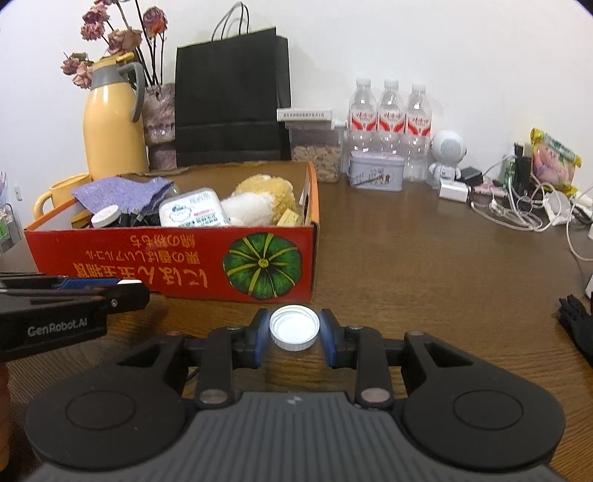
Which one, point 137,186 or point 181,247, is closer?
point 181,247

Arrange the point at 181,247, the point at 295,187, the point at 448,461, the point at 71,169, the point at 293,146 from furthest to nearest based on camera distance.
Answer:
the point at 71,169 > the point at 293,146 > the point at 295,187 > the point at 181,247 > the point at 448,461

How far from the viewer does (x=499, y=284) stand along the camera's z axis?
23.6 cm

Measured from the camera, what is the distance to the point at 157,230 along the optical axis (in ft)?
0.610

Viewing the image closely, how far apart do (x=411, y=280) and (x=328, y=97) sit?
1.551ft

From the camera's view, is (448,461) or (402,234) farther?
(402,234)

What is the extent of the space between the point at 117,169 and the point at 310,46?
469 mm

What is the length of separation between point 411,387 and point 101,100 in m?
0.571

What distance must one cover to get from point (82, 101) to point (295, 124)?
2.485 feet

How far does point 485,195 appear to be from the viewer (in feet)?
1.675

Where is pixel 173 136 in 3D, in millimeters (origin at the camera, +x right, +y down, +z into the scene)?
(-260, -237, 509)

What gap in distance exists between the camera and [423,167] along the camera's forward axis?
1.788ft

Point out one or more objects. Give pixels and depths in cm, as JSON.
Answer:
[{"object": "white bottle cap", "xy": [295, 327], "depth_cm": 12.3}]

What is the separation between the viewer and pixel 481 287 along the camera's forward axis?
0.233 metres

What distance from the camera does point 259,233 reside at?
0.615ft

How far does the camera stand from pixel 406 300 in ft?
0.733

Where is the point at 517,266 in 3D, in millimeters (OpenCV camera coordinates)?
(280, 23, 269)

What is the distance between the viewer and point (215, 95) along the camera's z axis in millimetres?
451
